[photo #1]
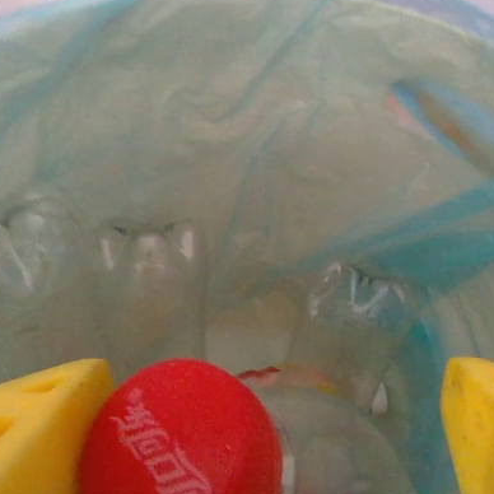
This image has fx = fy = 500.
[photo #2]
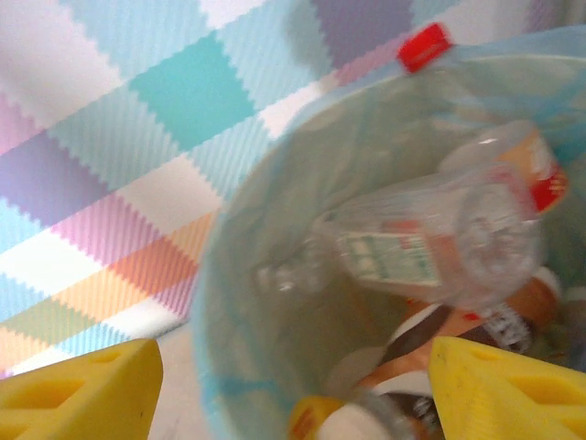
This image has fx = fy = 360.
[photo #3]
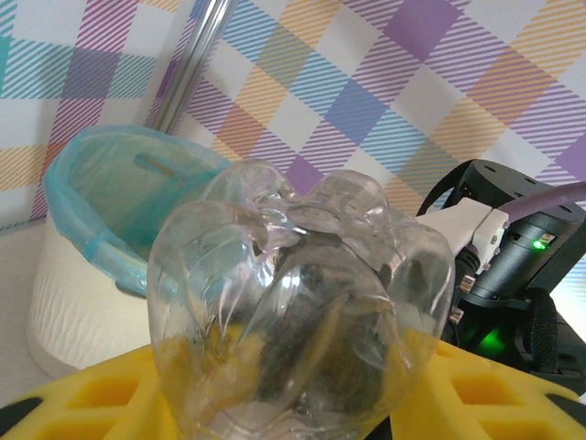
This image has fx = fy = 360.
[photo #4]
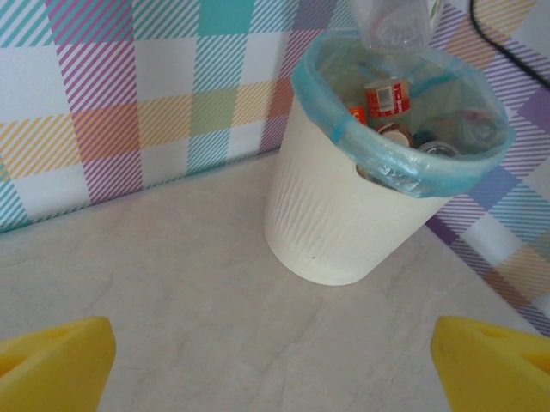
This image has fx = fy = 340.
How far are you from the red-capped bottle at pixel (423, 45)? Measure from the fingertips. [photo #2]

~19.8cm

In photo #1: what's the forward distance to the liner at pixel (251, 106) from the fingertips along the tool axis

~17.5cm

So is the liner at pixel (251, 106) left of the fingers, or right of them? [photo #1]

Left

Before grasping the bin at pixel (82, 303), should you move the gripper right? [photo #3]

No

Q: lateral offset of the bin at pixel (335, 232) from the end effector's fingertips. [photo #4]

Right: 8.5cm

